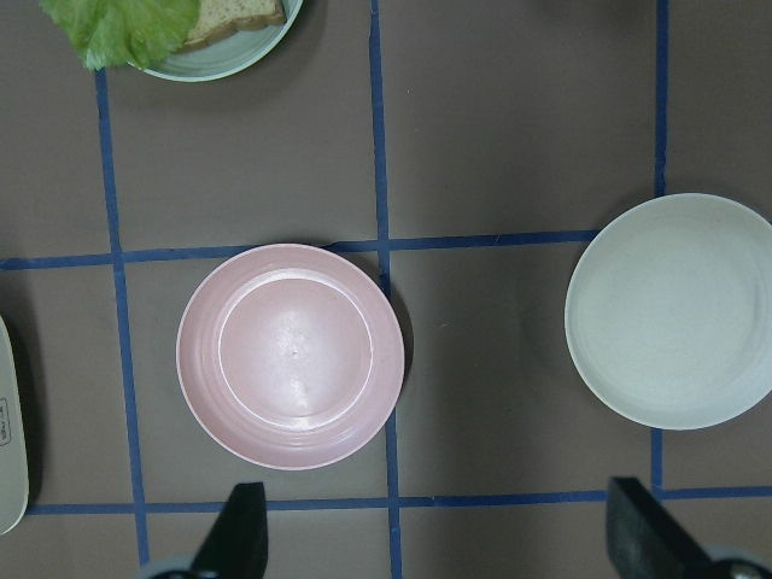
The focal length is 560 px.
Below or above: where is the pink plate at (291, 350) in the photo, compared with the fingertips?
above

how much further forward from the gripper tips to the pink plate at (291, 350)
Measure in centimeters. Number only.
35.0

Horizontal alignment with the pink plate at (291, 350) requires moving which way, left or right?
left

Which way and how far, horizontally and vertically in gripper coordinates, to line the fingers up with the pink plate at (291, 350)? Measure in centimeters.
left: 10.5, then down: 3.6

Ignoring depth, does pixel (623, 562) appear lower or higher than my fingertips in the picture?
lower

